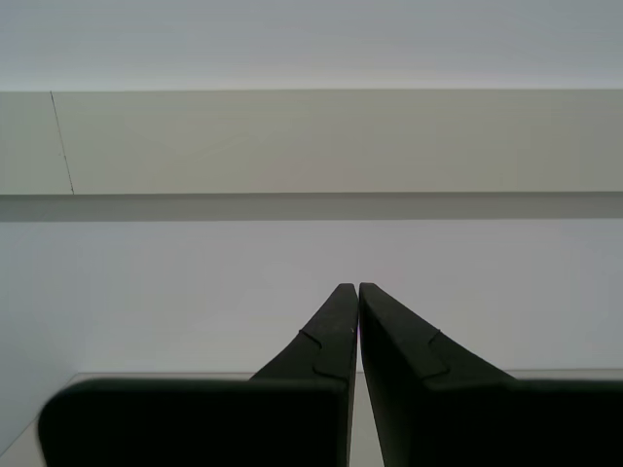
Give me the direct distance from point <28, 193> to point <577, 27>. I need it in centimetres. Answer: 66.4 centimetres
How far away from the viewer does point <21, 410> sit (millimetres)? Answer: 507 millimetres
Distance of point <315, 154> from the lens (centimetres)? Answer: 43.9 centimetres
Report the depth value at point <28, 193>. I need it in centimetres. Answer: 45.3 centimetres
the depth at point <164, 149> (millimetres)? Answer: 433 millimetres
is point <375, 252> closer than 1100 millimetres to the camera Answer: yes
